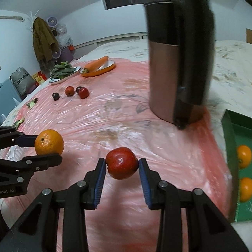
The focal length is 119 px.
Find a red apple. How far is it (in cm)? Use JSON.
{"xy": [122, 163], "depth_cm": 10.6}
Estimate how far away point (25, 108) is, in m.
0.395
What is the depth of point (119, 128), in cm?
22.4
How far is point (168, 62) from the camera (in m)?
0.158
